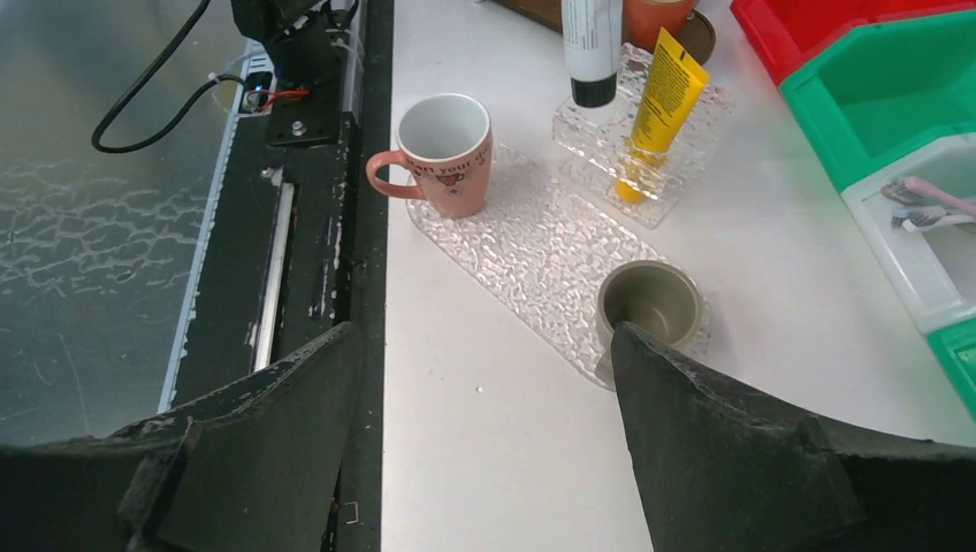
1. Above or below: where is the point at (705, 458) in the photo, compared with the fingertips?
In the photo, the point at (705, 458) is below the fingertips.
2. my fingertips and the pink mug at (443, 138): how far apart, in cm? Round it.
Around 27 cm to the pink mug at (443, 138).
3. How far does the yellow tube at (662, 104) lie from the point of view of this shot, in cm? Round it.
Estimated at 32 cm.
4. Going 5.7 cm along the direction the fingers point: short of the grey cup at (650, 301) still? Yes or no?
yes
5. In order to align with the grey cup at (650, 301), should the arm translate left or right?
Right, that's it.
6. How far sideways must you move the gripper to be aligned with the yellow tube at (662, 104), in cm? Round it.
Around 11 cm right.
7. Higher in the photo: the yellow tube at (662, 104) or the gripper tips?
In the photo, the yellow tube at (662, 104) appears higher than the gripper tips.
